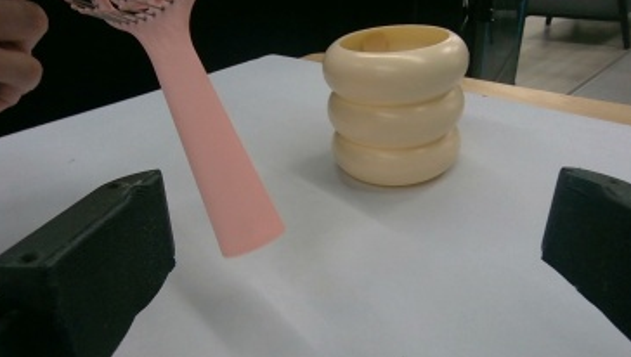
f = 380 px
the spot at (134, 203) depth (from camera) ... 3.0 inches.
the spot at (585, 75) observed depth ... 90.2 inches.
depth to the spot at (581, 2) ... 106.8 inches.
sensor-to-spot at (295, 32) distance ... 40.4 inches.
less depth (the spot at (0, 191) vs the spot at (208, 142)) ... The spot at (208, 142).
